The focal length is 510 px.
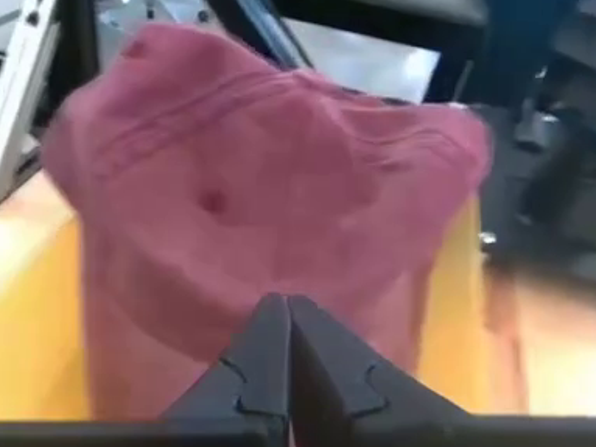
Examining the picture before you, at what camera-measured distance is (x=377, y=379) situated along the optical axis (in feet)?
0.227

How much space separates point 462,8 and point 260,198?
528 mm

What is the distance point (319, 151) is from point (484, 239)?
0.221 m

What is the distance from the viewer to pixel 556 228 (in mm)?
349

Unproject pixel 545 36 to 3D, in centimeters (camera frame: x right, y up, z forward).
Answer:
(25.9, 19.8, 56.7)

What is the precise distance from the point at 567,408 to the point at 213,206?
0.742ft

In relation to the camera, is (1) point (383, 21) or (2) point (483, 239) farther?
(1) point (383, 21)

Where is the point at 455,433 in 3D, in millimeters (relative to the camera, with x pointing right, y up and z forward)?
(12, -16, 40)

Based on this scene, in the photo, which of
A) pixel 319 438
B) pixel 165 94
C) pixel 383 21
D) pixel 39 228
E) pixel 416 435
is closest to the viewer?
pixel 416 435

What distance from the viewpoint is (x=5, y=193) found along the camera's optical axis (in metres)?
0.324

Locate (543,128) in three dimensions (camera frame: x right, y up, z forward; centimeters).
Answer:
(15.5, 6.1, 34.2)

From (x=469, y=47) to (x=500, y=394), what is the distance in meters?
0.447

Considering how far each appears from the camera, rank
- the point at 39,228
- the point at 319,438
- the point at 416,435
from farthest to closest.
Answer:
the point at 39,228
the point at 319,438
the point at 416,435

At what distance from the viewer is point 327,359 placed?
75mm

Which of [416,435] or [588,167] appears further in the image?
[588,167]

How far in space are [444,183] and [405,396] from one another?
9.9 cm

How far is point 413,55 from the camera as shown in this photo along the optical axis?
0.624m

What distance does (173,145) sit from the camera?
14.9cm

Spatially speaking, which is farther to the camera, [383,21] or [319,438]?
[383,21]

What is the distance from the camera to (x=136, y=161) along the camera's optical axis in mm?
145

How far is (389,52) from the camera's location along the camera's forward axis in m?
0.628

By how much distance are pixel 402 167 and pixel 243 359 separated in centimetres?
9.5

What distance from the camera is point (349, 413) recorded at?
0.202 ft
